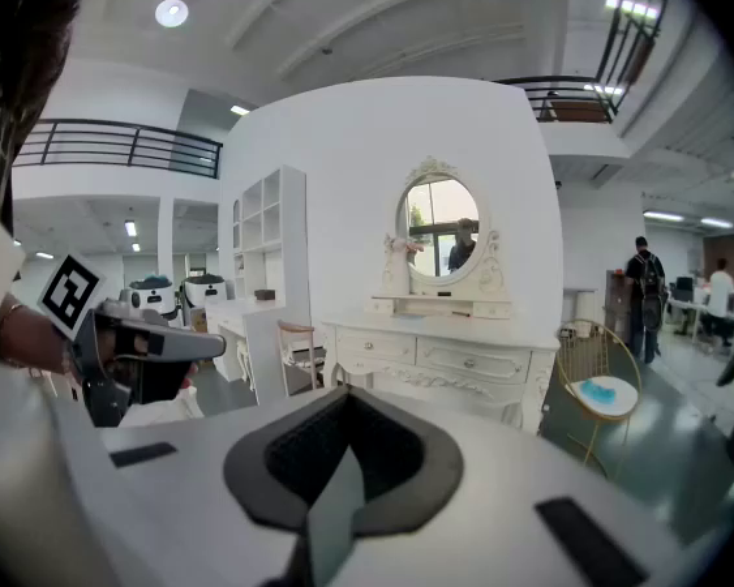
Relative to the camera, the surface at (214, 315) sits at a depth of 143 cm.
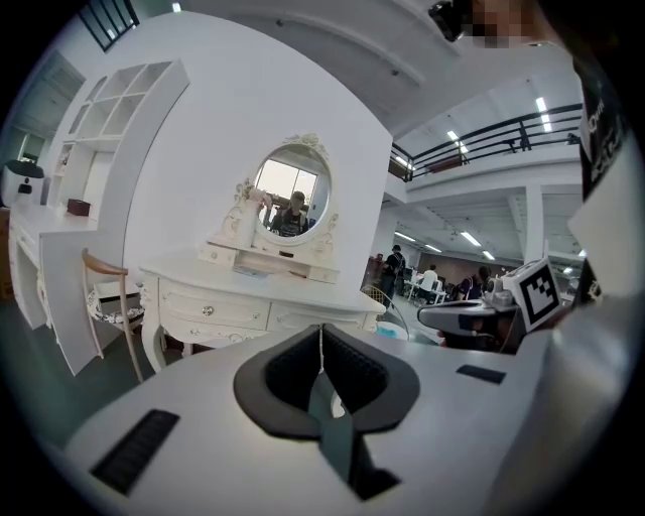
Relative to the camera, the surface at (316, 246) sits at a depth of 90 cm.
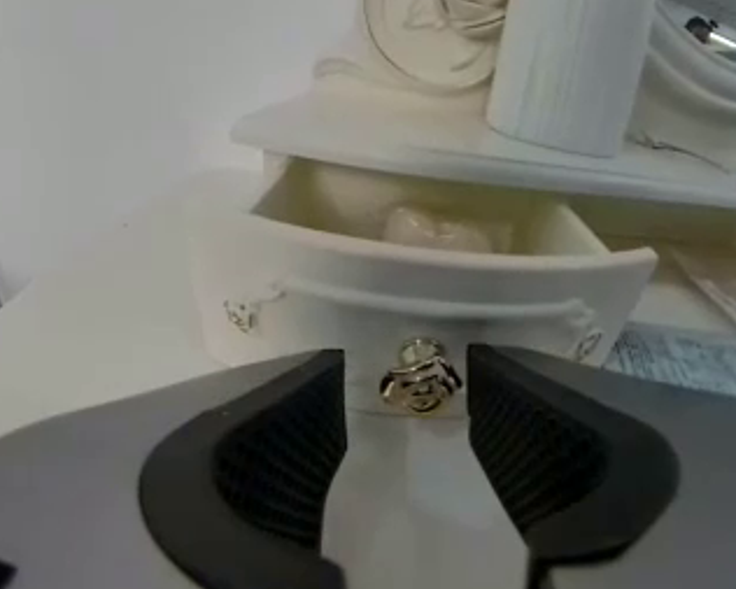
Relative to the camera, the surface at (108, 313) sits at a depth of 17 cm.
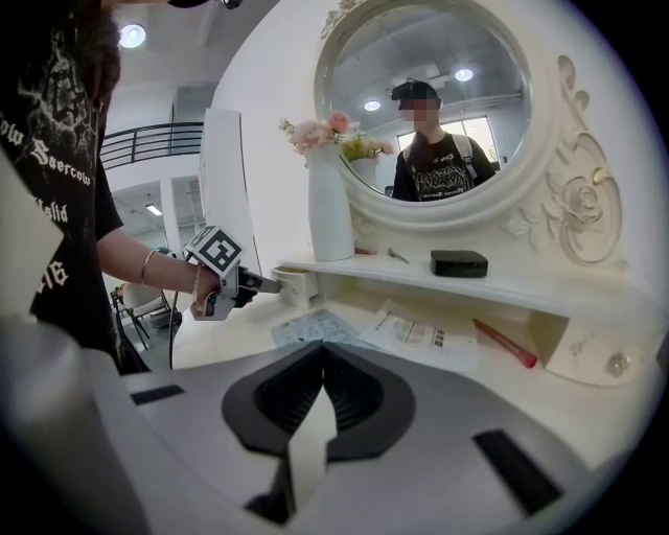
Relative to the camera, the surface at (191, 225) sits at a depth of 290 cm.
